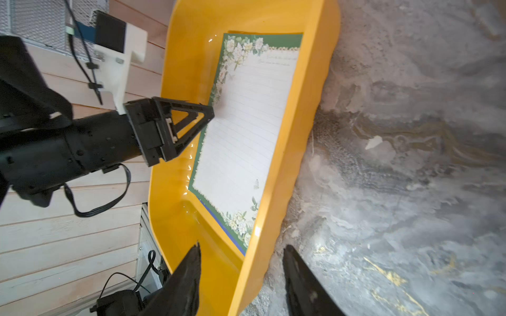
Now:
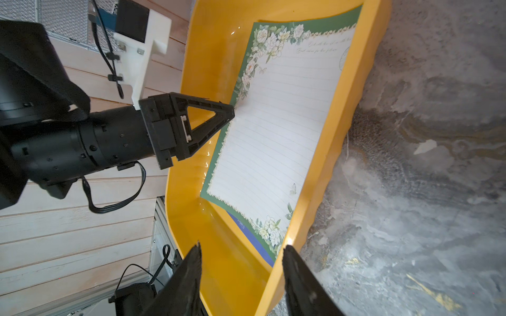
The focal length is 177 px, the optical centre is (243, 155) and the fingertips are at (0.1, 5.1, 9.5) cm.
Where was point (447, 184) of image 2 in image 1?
[391, 174]
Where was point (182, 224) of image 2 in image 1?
[165, 227]
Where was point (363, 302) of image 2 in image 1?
[330, 287]
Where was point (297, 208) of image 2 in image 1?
[261, 201]
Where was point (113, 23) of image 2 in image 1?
[93, 35]
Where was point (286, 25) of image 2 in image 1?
[249, 37]
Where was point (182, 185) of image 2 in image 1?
[165, 188]
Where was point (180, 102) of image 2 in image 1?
[164, 106]
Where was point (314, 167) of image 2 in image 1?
[274, 164]
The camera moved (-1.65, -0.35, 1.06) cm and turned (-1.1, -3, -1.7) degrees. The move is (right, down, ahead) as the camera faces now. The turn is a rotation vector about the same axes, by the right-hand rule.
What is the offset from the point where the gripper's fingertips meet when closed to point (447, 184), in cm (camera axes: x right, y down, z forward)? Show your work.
Same point in image 1: (391, 174)
Lens distortion: small
Corrected for the turn = (391, 174) rotated by (1.1, 3, 1.7) degrees = (407, 176)
Shift in x = 407 - 447 = -40 px
Pixels from centre = 407 - 243 = 164 px
Depth = (focal length * move right - pixels from centre * move ahead) / shift = (177 * (-1.65) - 164 * 1.06) / (-40) = (-292.05 - 173.84) / (-40) = -465.89 / (-40) = 11.6 cm
Right of the camera = (x - centre x) * depth / focal length = (447 - 243) * 11.6 / 177 = 13.4 cm
Down from the camera = (y - centre y) * depth / focal length = (184 - 155) * 11.6 / 177 = 1.9 cm
Offset = (right, down, depth) - fingertips = (13.4, 1.9, 11.6) - (0.1, 5.1, 9.5) = (13.3, -3.2, 2.1) cm
Would closing now pinch that exact spot? no
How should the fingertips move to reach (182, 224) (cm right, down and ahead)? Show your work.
Same point in image 1: (165, 227)
Lens distortion: small
Corrected for the turn = (165, 227) rotated by (1.1, 3, 1.7) degrees = (174, 219)
Shift in x = 174 - 182 = -8 px, too small to triangulate
Depth ~ 30.5 cm
Right of the camera ~ -10.5 cm
Down from the camera ~ 11.1 cm
Offset = (right, down, depth) - fingertips = (-10.5, 11.1, 30.5) - (0.1, 5.1, 9.5) = (-10.6, 6.0, 21.0) cm
Would closing now pinch that exact spot? no
